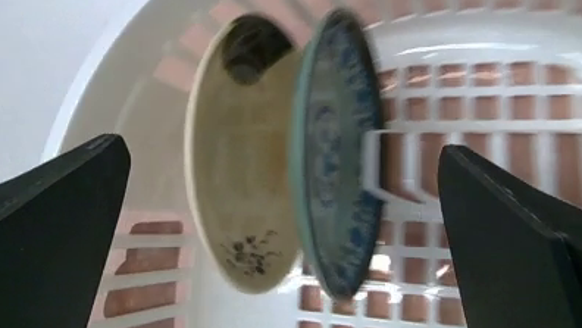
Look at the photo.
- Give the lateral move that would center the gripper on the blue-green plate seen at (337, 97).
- 1.0 inches to the right.
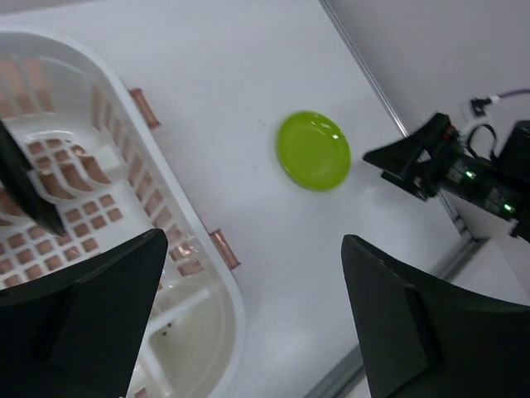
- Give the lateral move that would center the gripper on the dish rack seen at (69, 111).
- 9.6 inches to the left.
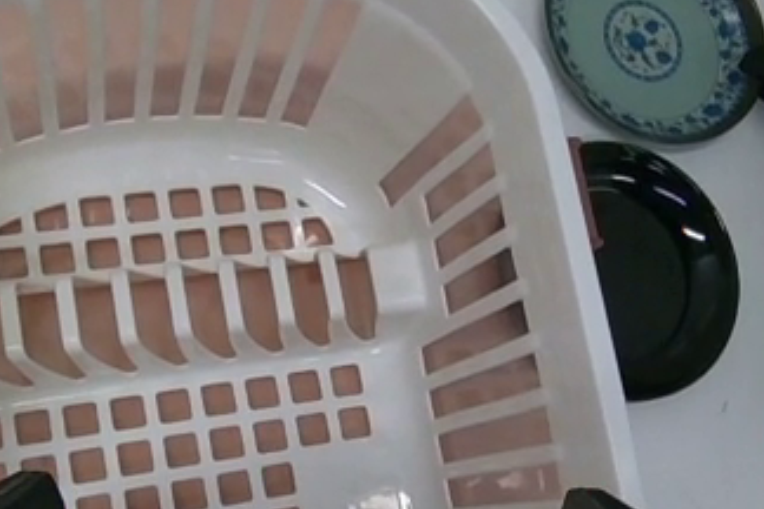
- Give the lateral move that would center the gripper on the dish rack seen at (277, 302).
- 1.0 inches to the left.
